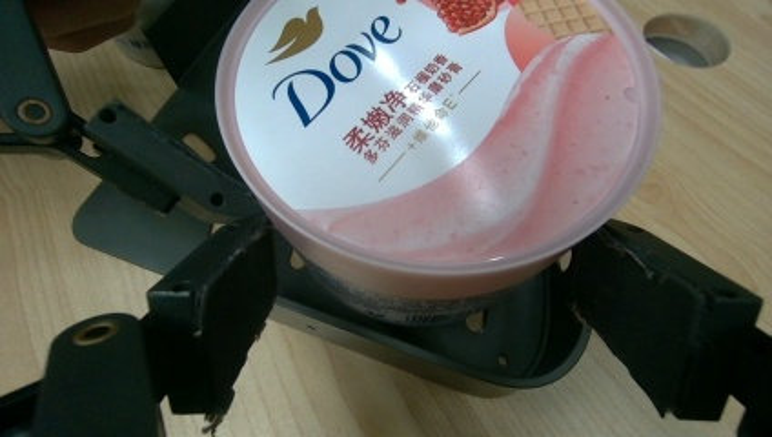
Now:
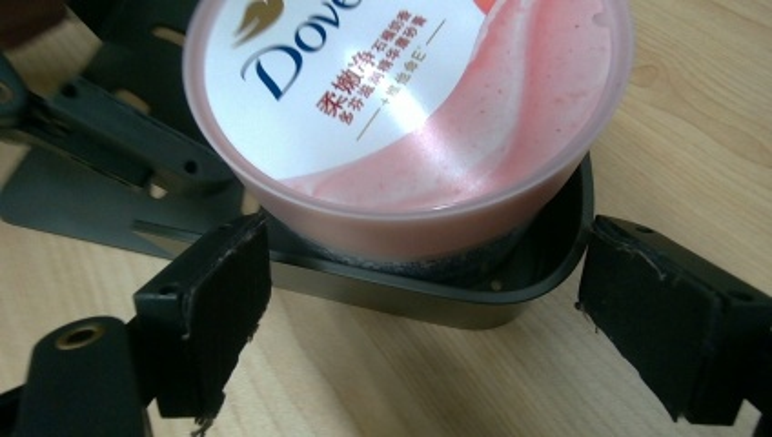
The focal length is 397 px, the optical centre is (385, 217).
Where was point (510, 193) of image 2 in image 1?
moved
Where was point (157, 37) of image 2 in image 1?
hidden
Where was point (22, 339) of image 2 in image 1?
hidden
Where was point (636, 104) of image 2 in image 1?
[642, 217]
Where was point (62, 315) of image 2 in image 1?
hidden
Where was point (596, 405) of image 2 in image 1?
out of view
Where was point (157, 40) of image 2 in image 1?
hidden
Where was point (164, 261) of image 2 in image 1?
hidden
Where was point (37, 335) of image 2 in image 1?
hidden
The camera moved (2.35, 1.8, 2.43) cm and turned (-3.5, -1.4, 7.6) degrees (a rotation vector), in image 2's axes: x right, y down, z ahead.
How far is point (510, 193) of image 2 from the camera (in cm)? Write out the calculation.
In image 1: it moved, so can't triangulate
Estimated depth ~ 6.8 cm
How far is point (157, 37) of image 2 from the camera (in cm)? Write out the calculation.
In image 1: hidden, so can't triangulate
Estimated depth ~ 19.8 cm
